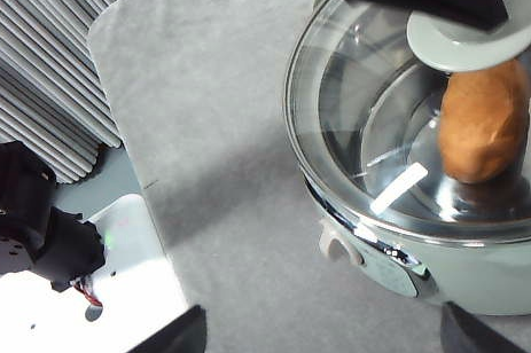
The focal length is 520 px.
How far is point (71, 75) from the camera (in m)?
1.39
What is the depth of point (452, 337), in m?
0.11
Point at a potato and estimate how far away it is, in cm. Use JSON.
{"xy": [484, 117], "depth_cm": 32.2}
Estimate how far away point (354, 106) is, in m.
0.40
